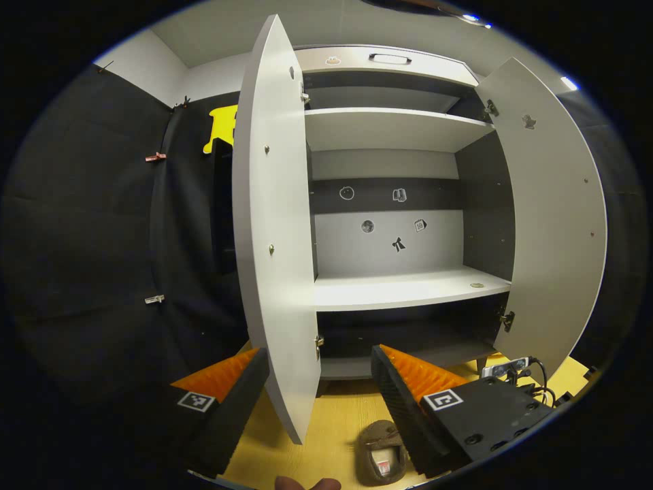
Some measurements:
Prompt: Note to self: check how much farther the open cabinet at column 401, row 289 is from the camera than point column 296, row 93. Use millimeters. Return JSON.
Response: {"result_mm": 174}

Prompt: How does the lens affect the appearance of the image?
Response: The wide-angle lens makes straight edges look curved and leaves the corners of the image dark.

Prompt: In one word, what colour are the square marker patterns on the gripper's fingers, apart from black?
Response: White

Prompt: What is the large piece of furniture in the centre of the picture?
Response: It is a white cabinet with its doors open.

Prompt: Please tell me the depth of point column 464, row 279 as seen from the camera. Use millimeters. Return JSON.
Response: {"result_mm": 475}

